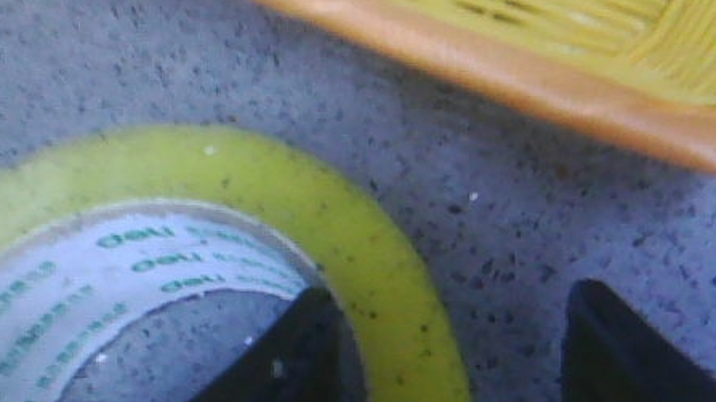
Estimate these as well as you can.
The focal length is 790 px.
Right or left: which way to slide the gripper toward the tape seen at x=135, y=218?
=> Left, I think.
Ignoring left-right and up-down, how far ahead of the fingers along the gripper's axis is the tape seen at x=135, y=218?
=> 1.2 in more.
